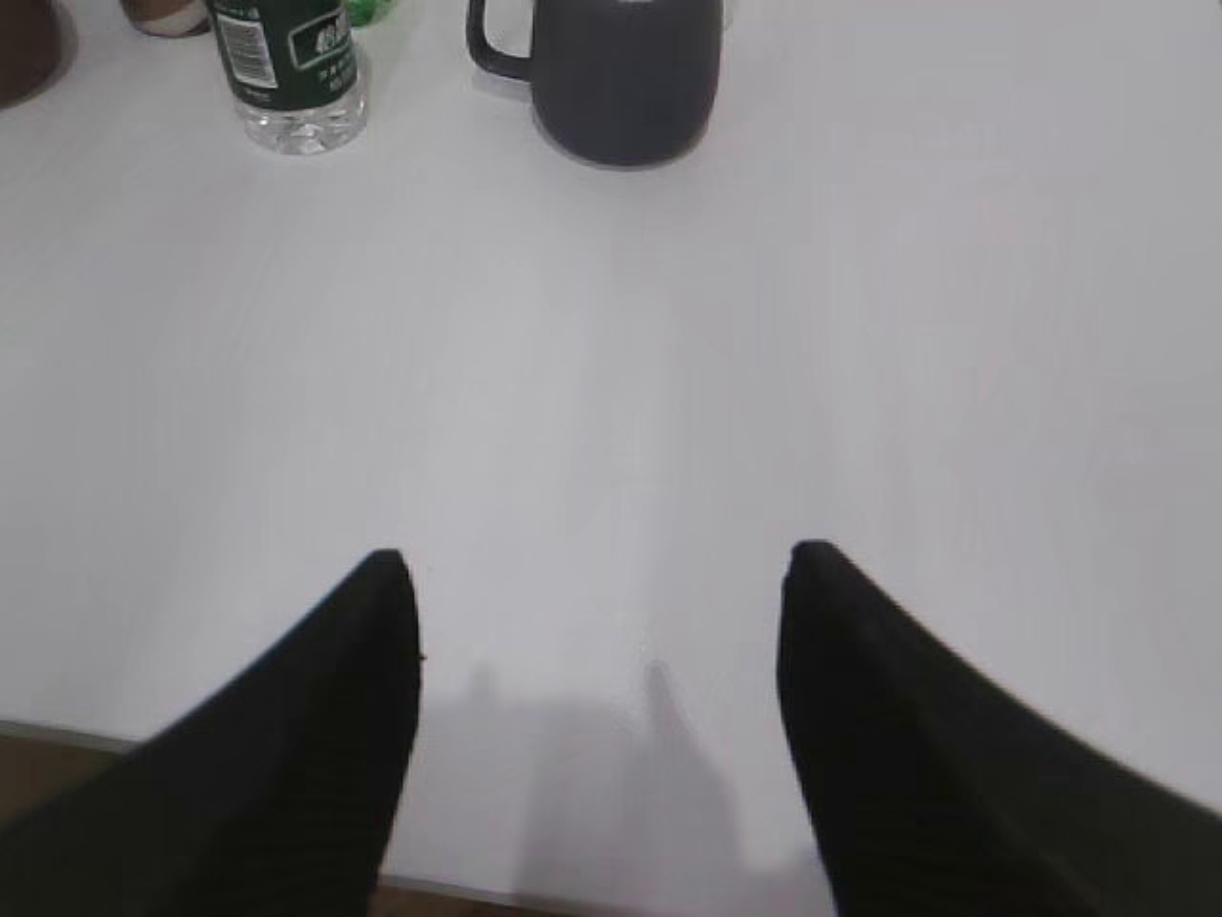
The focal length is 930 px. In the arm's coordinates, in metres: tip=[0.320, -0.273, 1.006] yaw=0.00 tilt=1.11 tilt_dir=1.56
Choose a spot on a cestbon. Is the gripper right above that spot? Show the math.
Cestbon: pixel (293, 73)
Where the gripper would land: below the image
Error right in the image ≈ -0.125 m
Error up in the image ≈ 0.314 m
Image right, in the arm's axes = (cos(yaw), sin(yaw)) = (cos(0.00), sin(0.00)) = (1.000, 0.000)
Image up, in the arm's axes = (-sin(yaw), cos(yaw)) = (0.000, 1.000)
Move = error right * image right + error up * image up = -0.125 * (1.000, 0.000) + 0.314 * (0.000, 1.000) = (-0.125, 0.314) m
New position = tip + move = (0.320, -0.273) + (-0.125, 0.314) = (0.195, 0.041) m
Length of the move = sqrt((-0.125)^2 + 0.314^2) = 0.338 m
Lined up (within 0.02 m)? 0.338 >= 0.02, so no
